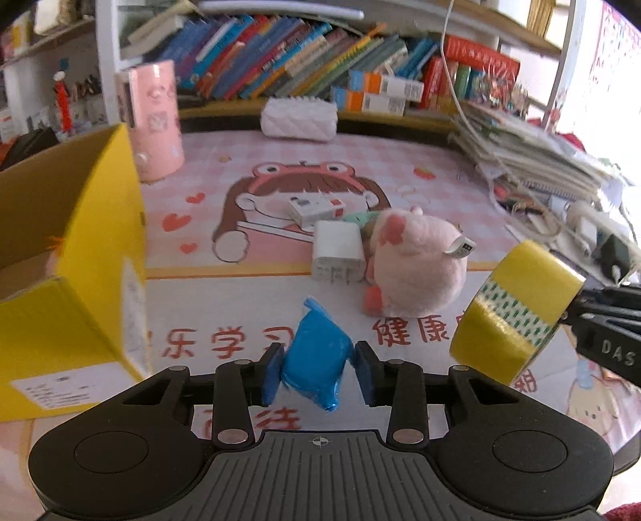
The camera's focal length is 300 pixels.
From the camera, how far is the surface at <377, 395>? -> 0.095 meters.
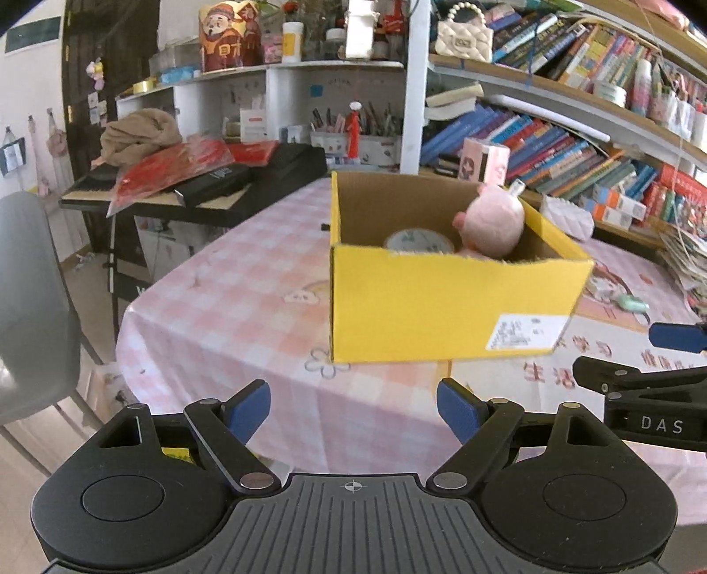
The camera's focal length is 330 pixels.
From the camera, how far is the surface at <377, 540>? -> 0.045 meters.
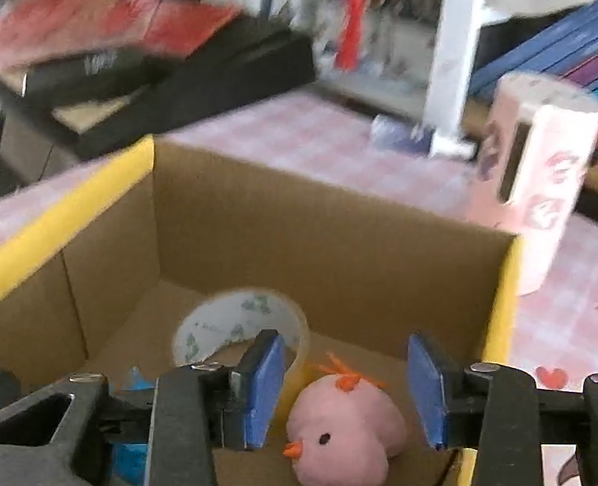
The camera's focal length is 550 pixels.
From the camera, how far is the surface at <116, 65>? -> 0.613 meters.
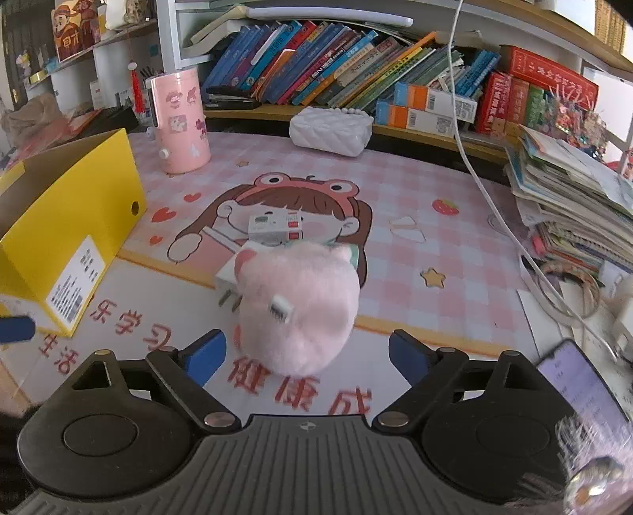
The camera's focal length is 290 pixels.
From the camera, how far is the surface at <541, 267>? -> 0.249 meters.
